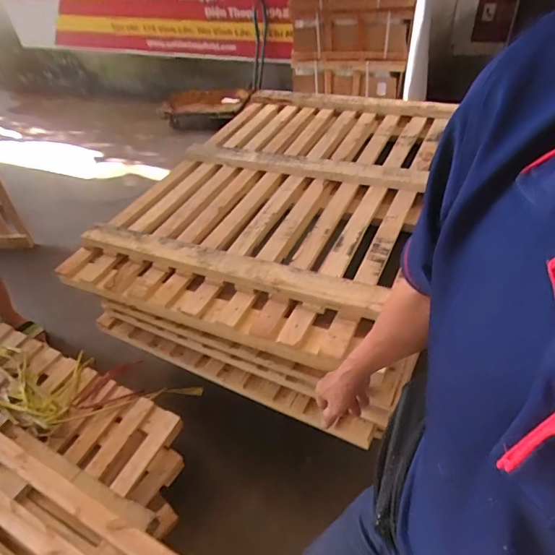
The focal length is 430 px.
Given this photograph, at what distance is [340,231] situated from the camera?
1.240 metres

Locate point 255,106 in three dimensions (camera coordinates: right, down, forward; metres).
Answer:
(-0.103, -0.800, 2.010)

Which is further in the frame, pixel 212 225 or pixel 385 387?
pixel 212 225

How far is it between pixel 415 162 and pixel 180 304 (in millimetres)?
913

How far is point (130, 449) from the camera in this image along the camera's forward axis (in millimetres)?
1248

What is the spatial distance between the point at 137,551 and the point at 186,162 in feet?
3.942

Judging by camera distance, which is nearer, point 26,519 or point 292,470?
point 26,519

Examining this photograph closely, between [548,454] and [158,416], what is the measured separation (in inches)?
49.12

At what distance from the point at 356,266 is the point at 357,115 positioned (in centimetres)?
101.6

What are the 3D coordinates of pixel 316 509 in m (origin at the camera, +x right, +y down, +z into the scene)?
(0.120, 0.706, 1.309)

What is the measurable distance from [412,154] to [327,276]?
0.780 m

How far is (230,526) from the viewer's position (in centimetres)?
129.1

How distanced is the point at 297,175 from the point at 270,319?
67.4 cm

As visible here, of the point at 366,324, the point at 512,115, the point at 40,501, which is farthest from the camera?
the point at 40,501

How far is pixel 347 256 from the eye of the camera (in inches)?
43.80

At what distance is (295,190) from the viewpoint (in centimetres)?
143.0

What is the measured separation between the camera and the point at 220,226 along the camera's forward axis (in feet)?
4.195

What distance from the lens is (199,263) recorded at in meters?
1.114

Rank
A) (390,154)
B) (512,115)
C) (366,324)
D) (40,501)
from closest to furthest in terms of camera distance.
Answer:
1. (512,115)
2. (366,324)
3. (40,501)
4. (390,154)

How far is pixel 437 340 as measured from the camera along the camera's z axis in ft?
0.937

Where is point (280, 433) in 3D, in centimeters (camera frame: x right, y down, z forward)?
(1.1, 52.3, 143.4)

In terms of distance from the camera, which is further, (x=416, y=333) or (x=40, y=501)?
(x=40, y=501)

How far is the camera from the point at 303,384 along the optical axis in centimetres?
112.0
